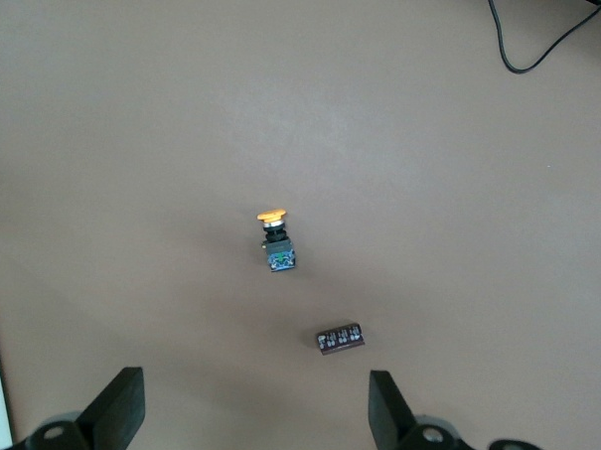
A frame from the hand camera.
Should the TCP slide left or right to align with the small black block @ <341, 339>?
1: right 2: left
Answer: 1
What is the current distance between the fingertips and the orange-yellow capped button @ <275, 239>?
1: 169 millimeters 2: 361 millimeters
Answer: 2
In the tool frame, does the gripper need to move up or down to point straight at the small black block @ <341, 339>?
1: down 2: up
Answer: 1
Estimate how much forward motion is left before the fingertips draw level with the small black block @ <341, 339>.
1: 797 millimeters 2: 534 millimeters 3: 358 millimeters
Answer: 3
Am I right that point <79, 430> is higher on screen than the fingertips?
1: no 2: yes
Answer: 1
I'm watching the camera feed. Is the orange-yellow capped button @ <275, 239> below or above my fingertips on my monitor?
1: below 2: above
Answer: 2
